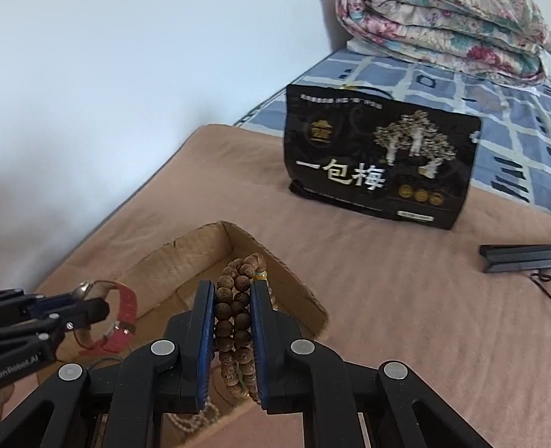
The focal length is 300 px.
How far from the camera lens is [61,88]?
0.997 ft

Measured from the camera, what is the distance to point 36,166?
312 millimetres

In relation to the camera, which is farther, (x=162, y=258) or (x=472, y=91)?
(x=472, y=91)

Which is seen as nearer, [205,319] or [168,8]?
[205,319]

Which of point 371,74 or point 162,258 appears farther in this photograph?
point 371,74

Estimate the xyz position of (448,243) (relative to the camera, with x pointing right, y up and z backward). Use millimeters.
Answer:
(217, -26, -334)

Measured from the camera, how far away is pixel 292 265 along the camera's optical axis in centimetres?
34.4

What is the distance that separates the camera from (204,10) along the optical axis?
0.449m

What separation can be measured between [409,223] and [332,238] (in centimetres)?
10.5

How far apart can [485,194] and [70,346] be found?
1.728 feet

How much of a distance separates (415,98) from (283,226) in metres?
0.492

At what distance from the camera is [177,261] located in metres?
0.313

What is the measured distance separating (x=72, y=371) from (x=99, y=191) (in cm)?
43.5

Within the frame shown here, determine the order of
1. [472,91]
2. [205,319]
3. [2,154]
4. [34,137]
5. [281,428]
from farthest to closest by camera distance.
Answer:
[472,91]
[34,137]
[2,154]
[281,428]
[205,319]

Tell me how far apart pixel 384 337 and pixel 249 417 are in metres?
0.147

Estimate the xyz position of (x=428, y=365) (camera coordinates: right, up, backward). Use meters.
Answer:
(0.150, -0.135, -0.242)

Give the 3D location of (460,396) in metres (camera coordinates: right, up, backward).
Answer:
(0.181, -0.162, -0.213)

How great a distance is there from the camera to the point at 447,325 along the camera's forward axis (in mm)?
267

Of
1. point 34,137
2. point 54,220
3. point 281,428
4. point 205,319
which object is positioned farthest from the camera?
point 54,220

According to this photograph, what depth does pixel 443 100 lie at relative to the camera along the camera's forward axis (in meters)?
0.603

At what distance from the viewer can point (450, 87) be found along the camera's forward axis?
0.657 meters

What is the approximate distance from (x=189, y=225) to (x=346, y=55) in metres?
0.807

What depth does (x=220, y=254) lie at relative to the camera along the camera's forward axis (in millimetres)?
343
